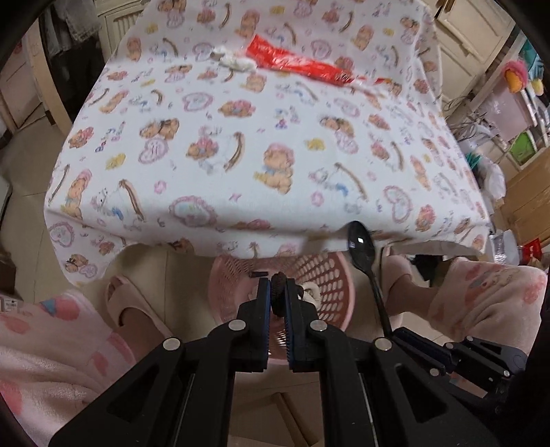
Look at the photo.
Q1. The red wrapper at (296, 65) from the pink basket at (330, 275), distance? Answer in a sentence.
A1. The real-world distance between the red wrapper at (296, 65) and the pink basket at (330, 275) is approximately 36.3 centimetres.

Q2. camera to point (413, 78) distance pls
Answer in a sentence.
A2. By my estimate, point (413, 78) is 24.3 centimetres from the camera.

Q3. Tell me the distance from the camera to the crumpled white tissue at (237, 62). Answer in a sentence.
A3. The depth at the crumpled white tissue at (237, 62) is 19.3 centimetres.

Q4. Farther one, the red wrapper at (296, 65) or the bear-print cloth at (241, 144)? Answer in a sentence.
A4. Of the two, the red wrapper at (296, 65) and the bear-print cloth at (241, 144), the farther is the red wrapper.

